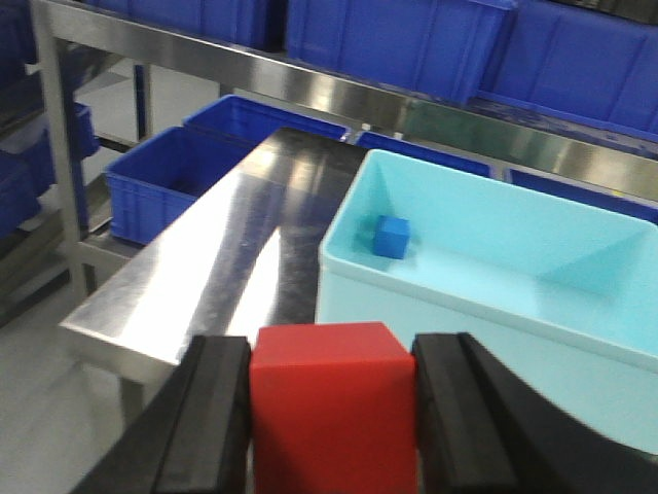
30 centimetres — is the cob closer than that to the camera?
can't see any cob
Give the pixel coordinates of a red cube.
331,407
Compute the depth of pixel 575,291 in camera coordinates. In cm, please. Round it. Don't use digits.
fifty-eight centimetres
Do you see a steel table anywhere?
yes
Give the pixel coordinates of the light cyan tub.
483,279
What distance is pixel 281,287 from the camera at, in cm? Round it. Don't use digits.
fifty centimetres
